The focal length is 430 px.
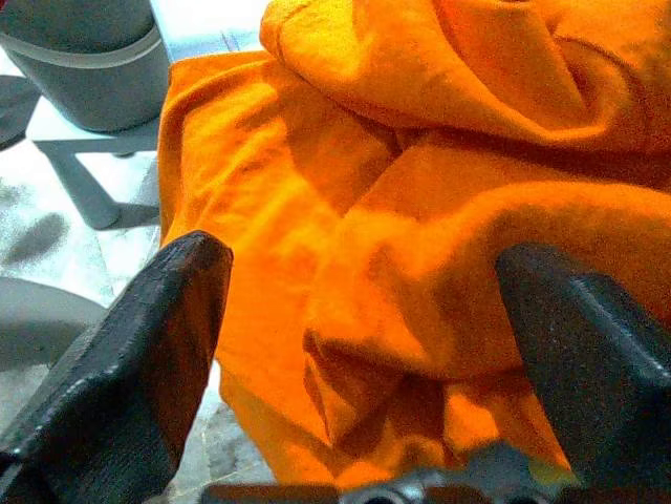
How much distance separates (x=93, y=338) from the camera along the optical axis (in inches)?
2.45

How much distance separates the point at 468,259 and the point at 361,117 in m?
0.080

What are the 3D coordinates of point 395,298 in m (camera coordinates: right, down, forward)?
(0.017, 0.014, 0.116)

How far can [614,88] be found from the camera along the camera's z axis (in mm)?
97

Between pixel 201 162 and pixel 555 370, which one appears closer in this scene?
pixel 555 370

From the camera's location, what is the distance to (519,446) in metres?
0.115

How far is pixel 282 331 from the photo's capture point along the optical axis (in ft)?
0.471

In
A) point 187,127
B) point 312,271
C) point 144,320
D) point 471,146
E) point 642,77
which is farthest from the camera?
point 187,127

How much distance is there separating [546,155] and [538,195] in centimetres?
1.4

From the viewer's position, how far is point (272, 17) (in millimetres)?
156

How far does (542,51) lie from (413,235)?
0.054 m

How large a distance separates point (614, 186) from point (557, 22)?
4.2cm

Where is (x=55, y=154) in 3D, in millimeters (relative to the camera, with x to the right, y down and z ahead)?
(-524, -173, 793)

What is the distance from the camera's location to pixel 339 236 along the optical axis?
135mm

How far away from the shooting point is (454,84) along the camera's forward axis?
0.105m

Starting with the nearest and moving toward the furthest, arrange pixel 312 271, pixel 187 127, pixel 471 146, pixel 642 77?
pixel 642 77
pixel 471 146
pixel 312 271
pixel 187 127

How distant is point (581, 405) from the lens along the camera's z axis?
0.072 meters

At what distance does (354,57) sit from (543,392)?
0.104m

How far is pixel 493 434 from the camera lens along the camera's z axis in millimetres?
115

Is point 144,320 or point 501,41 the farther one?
point 501,41

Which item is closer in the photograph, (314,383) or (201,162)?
(314,383)

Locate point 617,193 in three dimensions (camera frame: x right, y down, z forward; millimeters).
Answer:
(67, -13, 101)

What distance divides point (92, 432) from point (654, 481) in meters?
0.079
